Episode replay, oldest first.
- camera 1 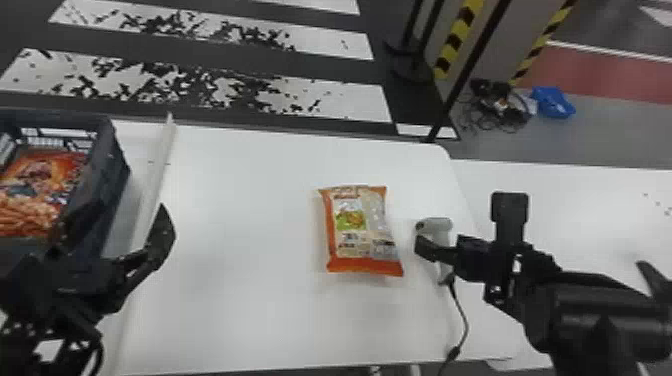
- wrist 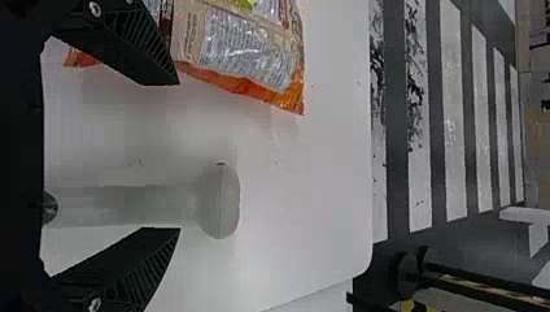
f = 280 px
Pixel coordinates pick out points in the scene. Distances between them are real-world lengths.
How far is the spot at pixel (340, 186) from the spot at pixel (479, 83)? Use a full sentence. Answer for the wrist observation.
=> The real-world distance between the spot at pixel (340, 186) and the spot at pixel (479, 83) is approximately 3.94 metres.
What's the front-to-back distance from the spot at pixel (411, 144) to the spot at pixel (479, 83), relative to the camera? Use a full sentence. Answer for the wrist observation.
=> Seen from the camera, the spot at pixel (479, 83) lies further off than the spot at pixel (411, 144) by about 1.23 metres.
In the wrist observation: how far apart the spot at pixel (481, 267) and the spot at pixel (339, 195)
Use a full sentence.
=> From the spot at pixel (481, 267) to the spot at pixel (339, 195) it is 3.76 metres.
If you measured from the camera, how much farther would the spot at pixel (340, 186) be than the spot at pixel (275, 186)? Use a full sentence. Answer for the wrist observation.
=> Measured from the camera, the spot at pixel (340, 186) sits behind the spot at pixel (275, 186) by 0.08 metres.
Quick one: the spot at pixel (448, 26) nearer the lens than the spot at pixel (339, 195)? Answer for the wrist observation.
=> no
